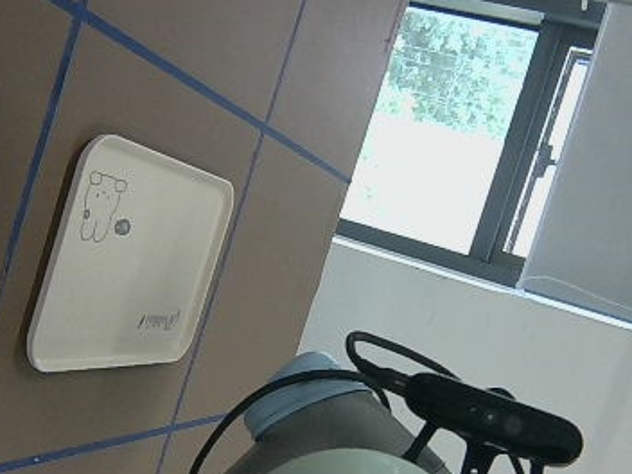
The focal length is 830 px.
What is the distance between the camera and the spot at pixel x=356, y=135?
Close to 136.1 cm.
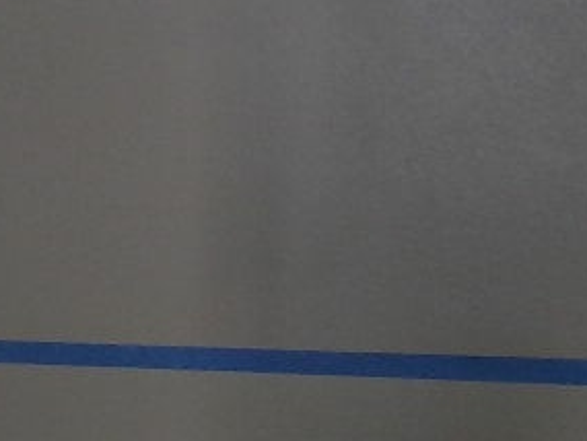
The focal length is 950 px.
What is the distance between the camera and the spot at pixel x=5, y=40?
Close to 45.9 cm.
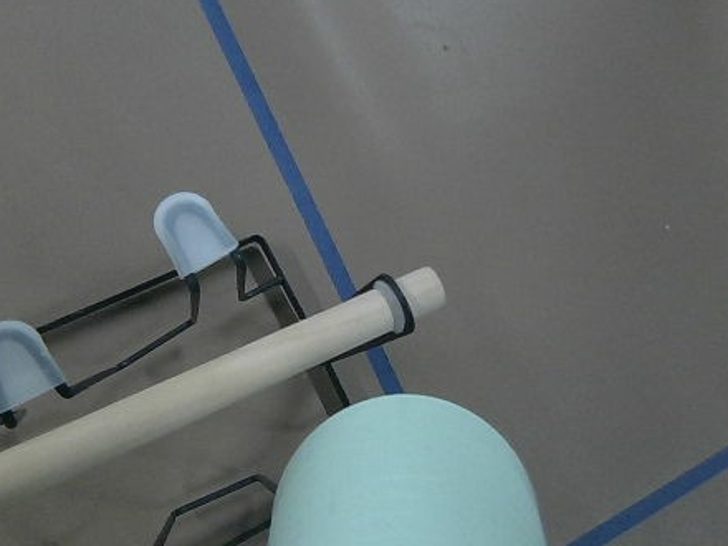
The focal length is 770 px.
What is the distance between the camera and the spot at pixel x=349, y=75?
Close to 43.0 cm.
